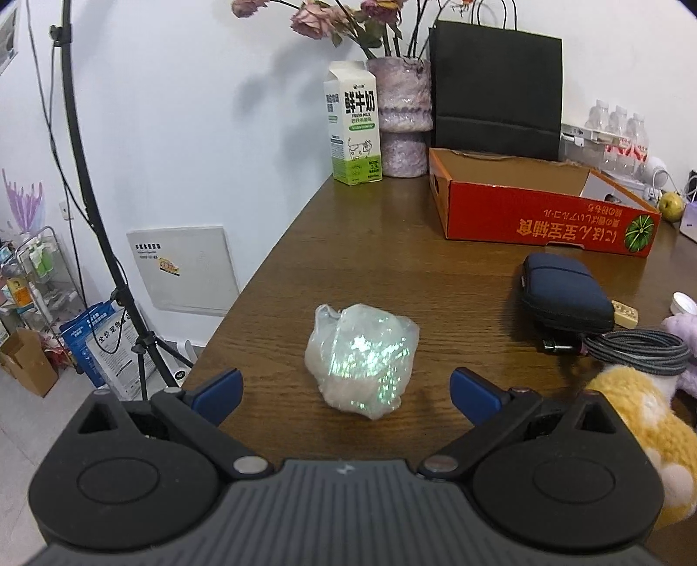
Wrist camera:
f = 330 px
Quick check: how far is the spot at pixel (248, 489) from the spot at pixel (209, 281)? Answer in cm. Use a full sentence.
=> From the spot at pixel (248, 489) to the spot at pixel (209, 281) it is 101.9cm.
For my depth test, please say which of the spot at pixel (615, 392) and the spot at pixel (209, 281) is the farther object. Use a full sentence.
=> Of the spot at pixel (615, 392) and the spot at pixel (209, 281), the one with the larger depth is the spot at pixel (209, 281).
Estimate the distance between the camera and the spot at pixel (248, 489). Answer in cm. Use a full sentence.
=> The distance between the lens and the spot at pixel (248, 489) is 5.1cm.
